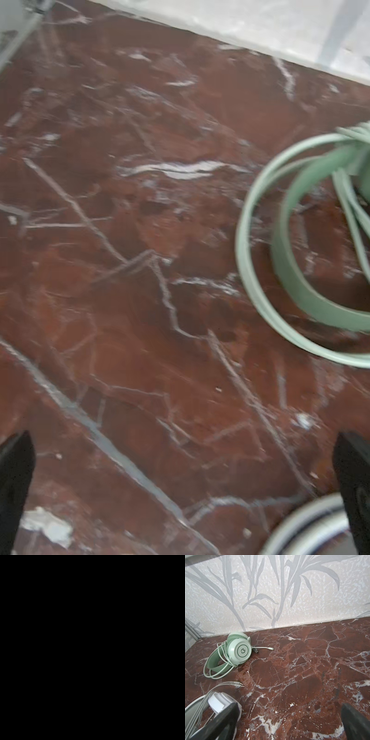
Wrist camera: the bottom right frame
**How far are the white headphones located at (216, 702) and the mint-green headphones located at (234, 654) from each other?**
188mm

**Between the mint-green headphones located at (234, 654) and the white headphones located at (216, 702), which is further from where the shot was taken?**
The mint-green headphones

**Where along the depth axis is the jack plugs located at (238, 684), counting from the camera?**
422mm

**hey which is further back, the spot at (368, 582) or the spot at (194, 631)**
The spot at (194, 631)

**Estimate the camera's range to the spot at (215, 573).**
534mm

**Find the distance between the spot at (311, 575) and the camera.**
451mm

